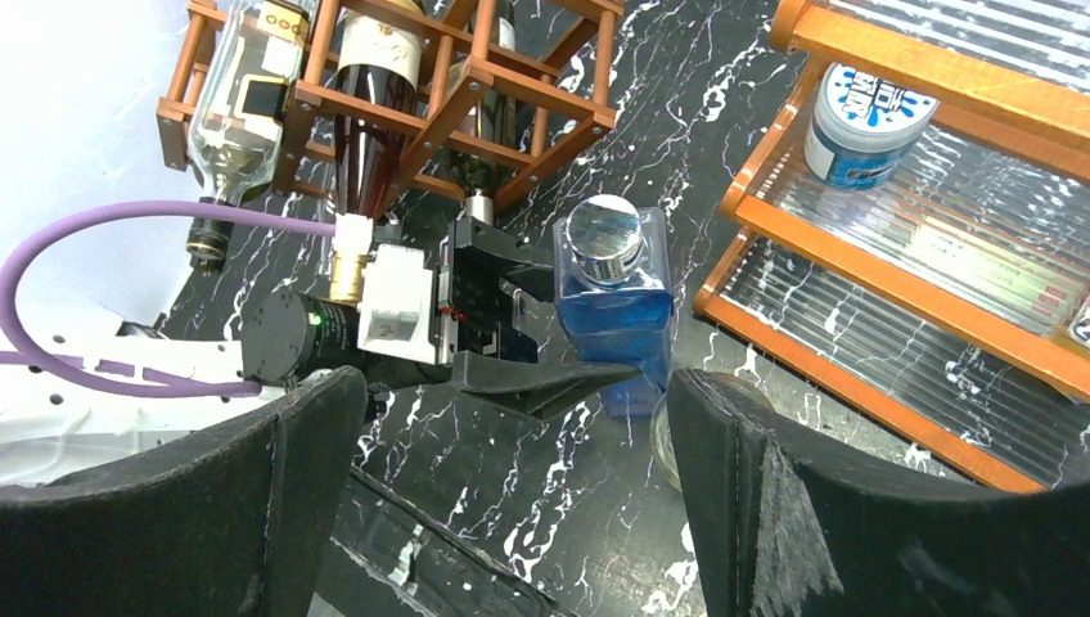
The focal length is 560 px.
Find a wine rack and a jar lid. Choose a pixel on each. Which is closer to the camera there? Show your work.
Wine rack: at (501, 70), depth ≈ 40.8 cm
Jar lid: at (603, 232), depth ≈ 27.5 cm
Depths: 27.5 < 40.8
Closer: jar lid
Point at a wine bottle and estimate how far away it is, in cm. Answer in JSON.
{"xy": [474, 172], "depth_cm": 57.4}
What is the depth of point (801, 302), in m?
0.513
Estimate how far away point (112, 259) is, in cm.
71.5
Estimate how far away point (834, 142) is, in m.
0.339
